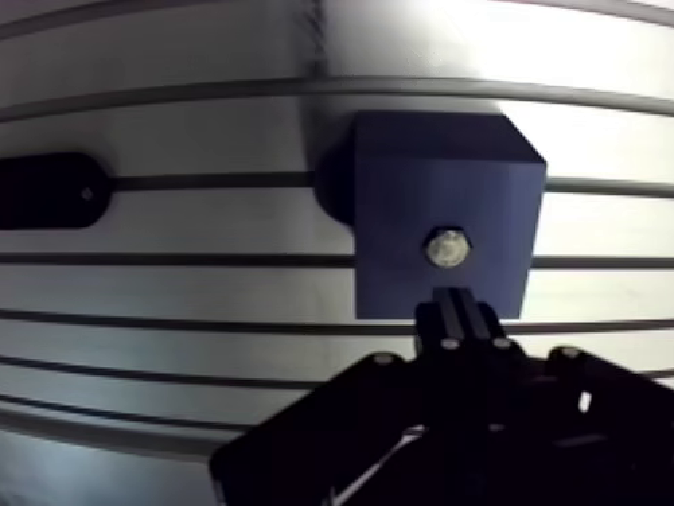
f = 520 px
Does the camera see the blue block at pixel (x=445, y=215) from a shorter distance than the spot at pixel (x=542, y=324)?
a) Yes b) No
a
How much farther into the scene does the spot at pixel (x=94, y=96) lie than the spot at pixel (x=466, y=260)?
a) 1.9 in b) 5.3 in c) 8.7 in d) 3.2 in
a
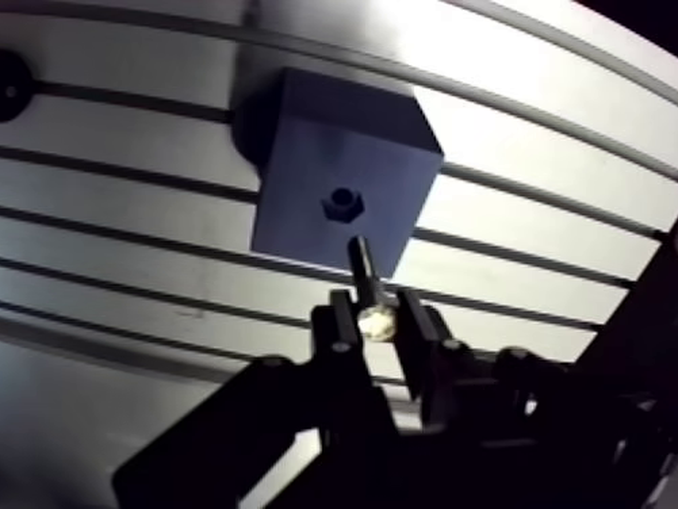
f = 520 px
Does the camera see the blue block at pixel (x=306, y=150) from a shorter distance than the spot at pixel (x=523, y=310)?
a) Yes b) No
a
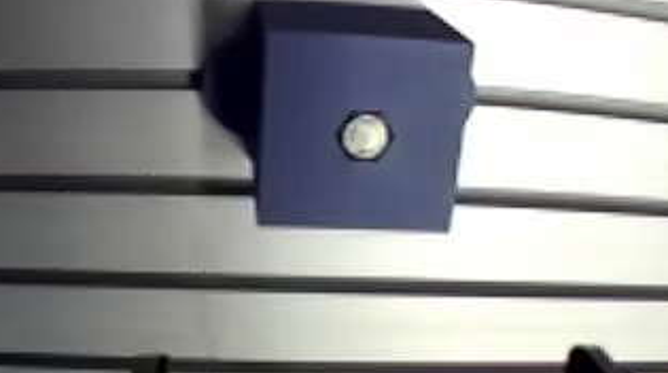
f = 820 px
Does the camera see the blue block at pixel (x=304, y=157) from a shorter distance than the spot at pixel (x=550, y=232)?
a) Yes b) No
a
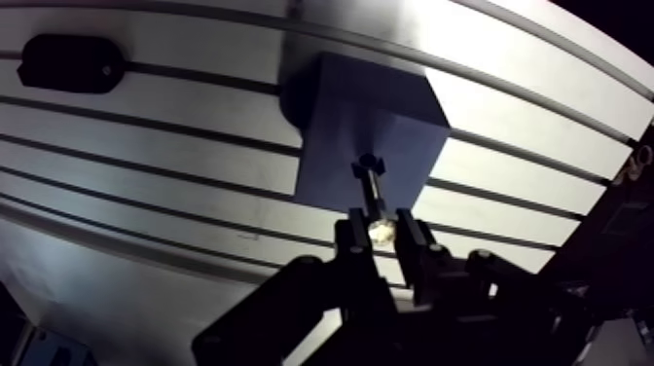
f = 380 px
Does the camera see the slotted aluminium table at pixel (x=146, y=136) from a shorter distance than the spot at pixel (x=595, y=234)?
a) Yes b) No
a
